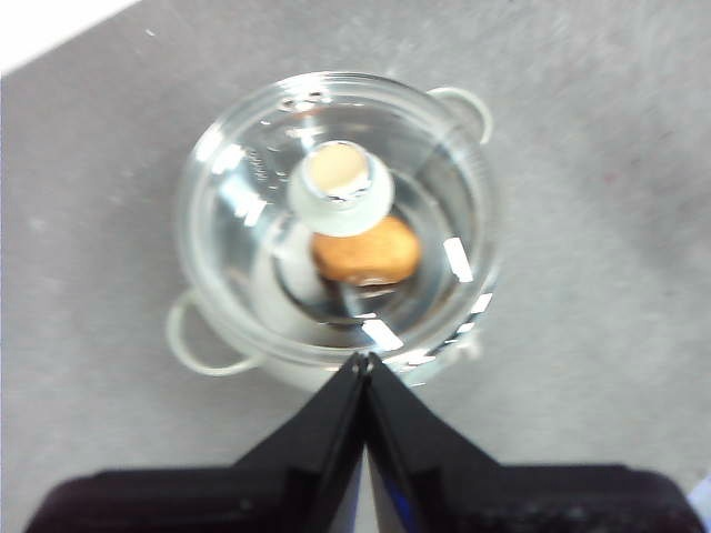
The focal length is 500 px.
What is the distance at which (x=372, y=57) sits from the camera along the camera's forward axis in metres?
0.60

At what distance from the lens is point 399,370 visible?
0.35 metres

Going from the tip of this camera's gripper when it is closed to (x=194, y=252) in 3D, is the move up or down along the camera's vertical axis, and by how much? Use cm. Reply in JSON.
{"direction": "up", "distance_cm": 3.8}

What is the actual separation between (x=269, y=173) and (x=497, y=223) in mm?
190

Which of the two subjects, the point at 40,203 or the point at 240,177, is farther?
the point at 40,203

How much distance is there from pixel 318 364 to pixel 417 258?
0.442 ft

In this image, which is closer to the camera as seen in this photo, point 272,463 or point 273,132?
point 272,463

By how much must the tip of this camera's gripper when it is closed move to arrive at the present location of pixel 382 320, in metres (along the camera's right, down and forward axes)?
(0.016, 0.019, 0.297)

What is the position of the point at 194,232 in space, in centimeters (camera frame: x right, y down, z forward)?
(-12.5, -2.6, 37.5)

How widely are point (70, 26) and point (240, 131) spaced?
361mm

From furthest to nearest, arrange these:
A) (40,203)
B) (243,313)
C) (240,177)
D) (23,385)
(40,203), (23,385), (240,177), (243,313)

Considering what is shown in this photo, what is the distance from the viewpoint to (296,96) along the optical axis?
40.6 cm

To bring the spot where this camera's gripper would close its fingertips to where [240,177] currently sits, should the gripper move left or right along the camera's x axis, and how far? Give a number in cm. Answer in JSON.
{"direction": "left", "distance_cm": 10.0}

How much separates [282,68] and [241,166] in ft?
0.79

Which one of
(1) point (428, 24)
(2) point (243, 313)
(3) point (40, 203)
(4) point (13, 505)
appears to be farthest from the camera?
(1) point (428, 24)

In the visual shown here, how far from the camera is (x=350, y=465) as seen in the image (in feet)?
0.33

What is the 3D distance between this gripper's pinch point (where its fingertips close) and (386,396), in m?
0.03

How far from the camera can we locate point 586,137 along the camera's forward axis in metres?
0.55

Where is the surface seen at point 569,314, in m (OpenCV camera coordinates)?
(0.198, 0.046, 0.489)

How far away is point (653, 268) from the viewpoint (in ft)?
1.64

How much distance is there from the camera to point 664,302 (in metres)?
0.49

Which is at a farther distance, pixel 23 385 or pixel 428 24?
pixel 428 24

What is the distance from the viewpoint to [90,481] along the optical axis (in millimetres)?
56

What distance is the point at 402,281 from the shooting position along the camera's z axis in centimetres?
43.3

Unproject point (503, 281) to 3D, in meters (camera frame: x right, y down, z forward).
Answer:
(0.139, 0.014, 0.503)

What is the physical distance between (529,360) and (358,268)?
0.20m

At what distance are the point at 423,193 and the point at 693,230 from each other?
0.29m
